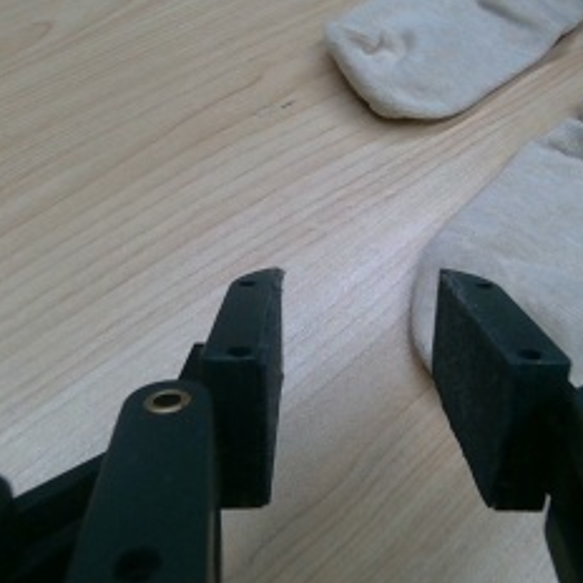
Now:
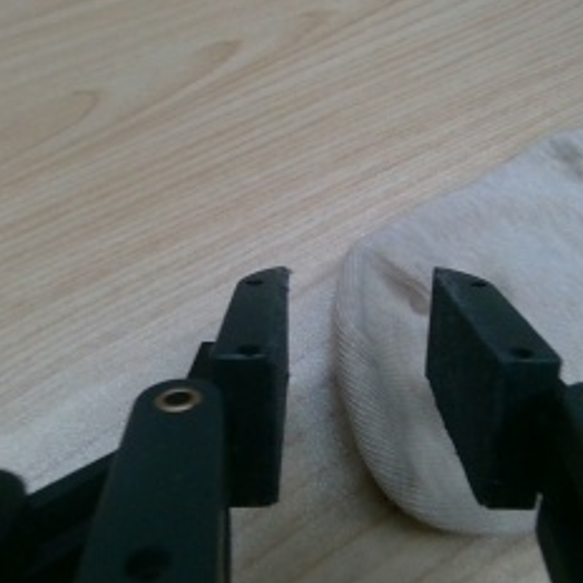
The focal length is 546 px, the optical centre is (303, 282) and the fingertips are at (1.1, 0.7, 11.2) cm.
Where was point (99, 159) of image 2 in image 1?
[57, 58]
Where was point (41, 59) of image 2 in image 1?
[6, 6]
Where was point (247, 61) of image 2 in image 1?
out of view
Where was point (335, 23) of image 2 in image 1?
out of view
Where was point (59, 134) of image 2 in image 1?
[27, 47]
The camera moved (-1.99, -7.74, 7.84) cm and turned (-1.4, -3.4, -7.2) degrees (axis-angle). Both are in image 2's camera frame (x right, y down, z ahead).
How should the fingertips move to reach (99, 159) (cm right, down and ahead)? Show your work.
Match in image 1: (57, 58)
Lens distortion: small
With the camera's turn undone = (57, 58) rotated by (1.4, 3.4, 7.2) degrees = (123, 21)
Disparity in y = 21 - 159 = -138 px
Pixels from centre = 21 - 282 = -261 px
Depth = (focal length · move down - pixels from centre · move ahead) / disparity = (546 · (-7.74) - (-261) · 7.84) / (-138) = (-4226.04 - (-2046.24)) / (-138) = -2179.8 / (-138) = 15.8 cm
Right of the camera = (x - centre x) · depth / focal length = (99 - 303) · 15.8 / 546 = -5.9 cm
Down from the camera = (y - centre y) · depth / focal length = (159 - 282) · 15.8 / 546 = -3.6 cm
From the fingertips = (right, down, depth) - fingertips = (-5.9, -3.6, 15.8) - (1.1, 0.7, 11.2) = (-7.0, -4.3, 4.6) cm
Between the fingers? no
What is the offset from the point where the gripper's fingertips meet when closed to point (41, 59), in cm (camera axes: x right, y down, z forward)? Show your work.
Match in image 1: (6, 6)
Lens distortion: small
With the camera's turn undone = (6, 6) rotated by (1.4, 3.4, 7.2) degrees = (80, -36)
Disparity in y = -36 - 59 = -95 px
Pixels from centre = -36 - 282 = -318 px
Depth = (focal length · move down - pixels from centre · move ahead) / disparity = (546 · (-7.74) - (-318) · 7.84) / (-95) = (-4226.04 - (-2493.12)) / (-95) = -1732.92 / (-95) = 18.2 cm
Right of the camera ≈ -8.9 cm
Down from the camera ≈ -7.6 cm
From the fingertips = (right, down, depth) - fingertips = (-8.9, -7.6, 18.2) - (1.1, 0.7, 11.2) = (-10.0, -8.3, 7.0) cm
Between the fingers? no
